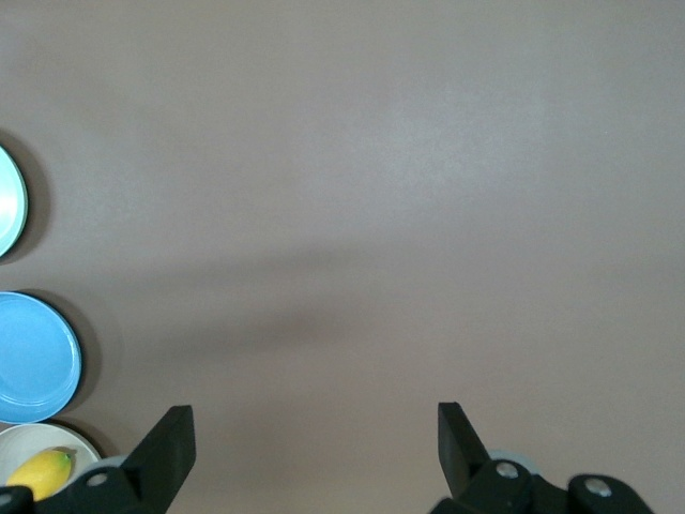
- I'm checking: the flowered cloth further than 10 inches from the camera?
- not in the image
- Please give distance of the point at (186, 313) from the lemon at (42, 471). (in inches)
- 11.6 inches
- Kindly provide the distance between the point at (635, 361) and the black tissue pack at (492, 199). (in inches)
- black tissue pack not found
